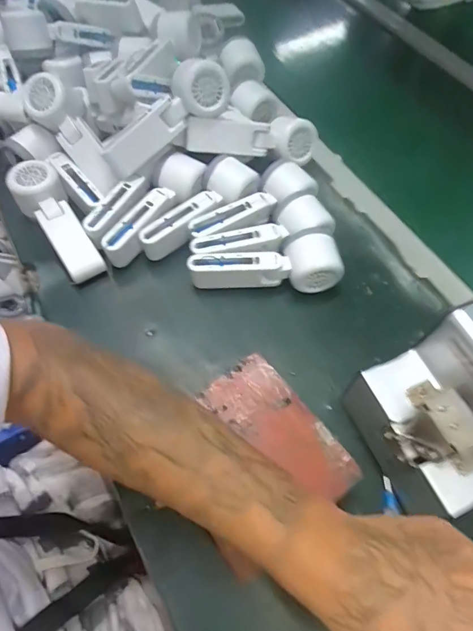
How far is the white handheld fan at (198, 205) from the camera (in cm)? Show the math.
Edges: (142, 247), (251, 169)
Actual span ≈ 16.1 cm
Apparent span = √((251 − 142)² + (247 − 169)²) = 134 px
Focal length ≈ 410 px
Depth = focal length × actual span / apparent span = 410 × 16.1 / 134 = 49.3 cm
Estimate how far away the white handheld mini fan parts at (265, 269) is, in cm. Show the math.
Edges: (192, 284), (341, 257)
Actual span ≈ 16.9 cm
Apparent span = √((341 − 192)² + (284 − 257)²) = 151 px
Depth = focal length × actual span / apparent span = 410 × 16.9 / 151 = 45.9 cm
